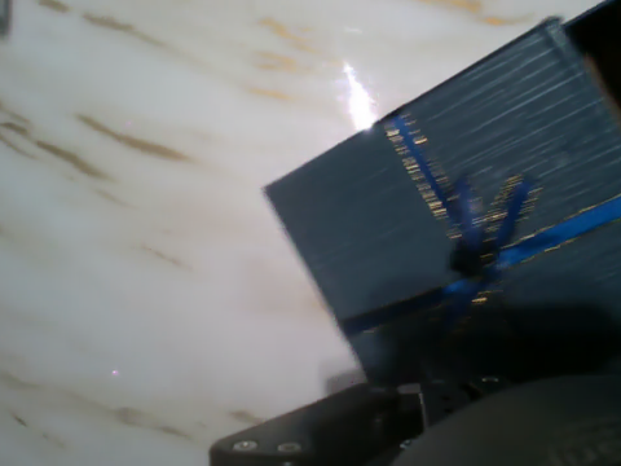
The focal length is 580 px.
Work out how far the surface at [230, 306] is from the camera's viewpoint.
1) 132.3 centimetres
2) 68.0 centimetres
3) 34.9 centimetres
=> 3
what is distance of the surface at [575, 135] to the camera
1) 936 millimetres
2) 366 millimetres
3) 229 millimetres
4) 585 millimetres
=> 3
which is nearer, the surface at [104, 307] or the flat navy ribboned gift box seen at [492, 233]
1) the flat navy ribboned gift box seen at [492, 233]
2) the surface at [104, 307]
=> 1
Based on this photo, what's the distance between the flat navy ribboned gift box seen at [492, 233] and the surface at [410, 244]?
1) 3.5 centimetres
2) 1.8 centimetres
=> 1
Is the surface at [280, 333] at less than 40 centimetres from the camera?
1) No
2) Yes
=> 2
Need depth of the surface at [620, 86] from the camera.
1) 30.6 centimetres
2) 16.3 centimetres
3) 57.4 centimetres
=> 1
